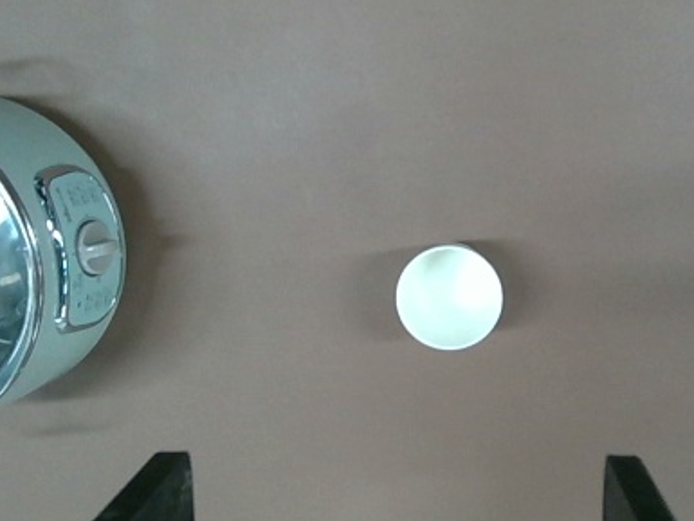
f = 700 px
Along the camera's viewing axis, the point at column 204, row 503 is 659 mm out.
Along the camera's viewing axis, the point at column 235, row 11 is 574 mm out.
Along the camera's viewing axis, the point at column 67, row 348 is 559 mm out.
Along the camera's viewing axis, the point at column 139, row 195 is 616 mm out.
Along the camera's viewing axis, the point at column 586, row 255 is 561 mm out.
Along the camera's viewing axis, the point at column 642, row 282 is 557 mm out.
